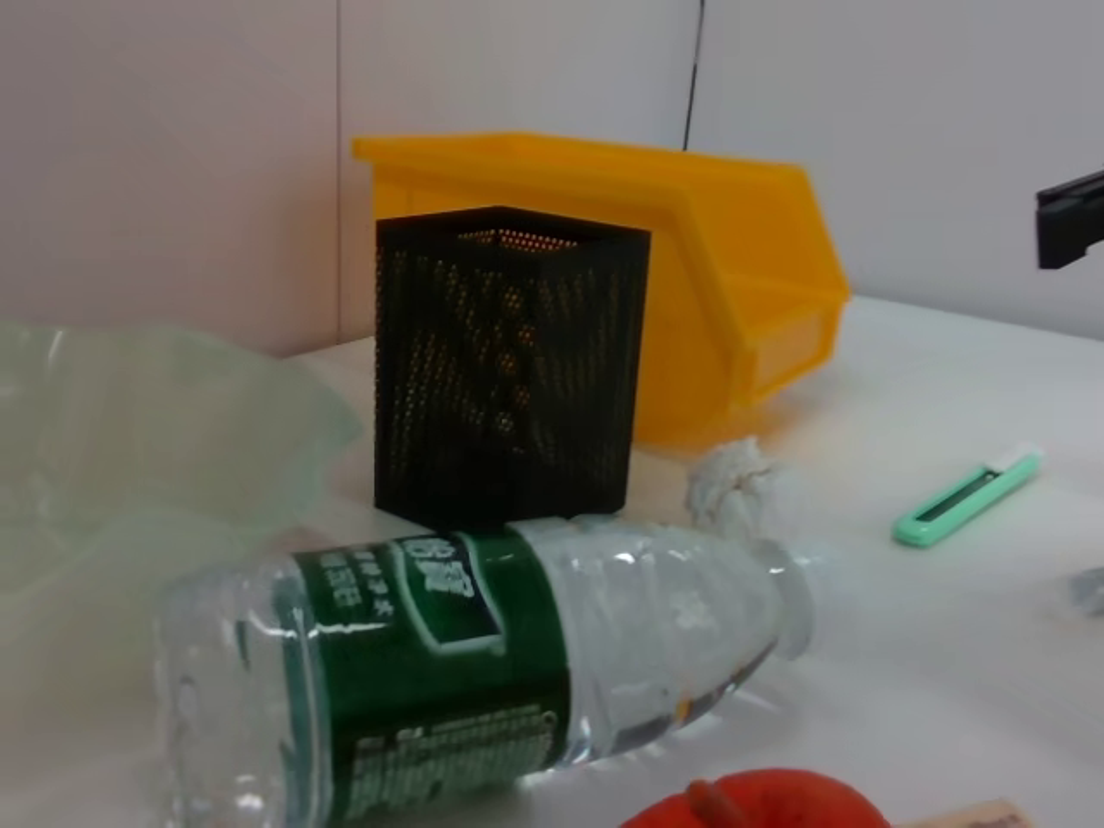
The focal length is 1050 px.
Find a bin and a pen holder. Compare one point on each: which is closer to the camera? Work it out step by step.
Bin: pixel (749, 292), depth ≈ 55.3 cm
Pen holder: pixel (511, 309), depth ≈ 33.5 cm
Depths: 33.5 < 55.3
Answer: pen holder
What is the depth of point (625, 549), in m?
0.247
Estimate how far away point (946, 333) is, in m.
0.738
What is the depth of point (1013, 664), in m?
0.325
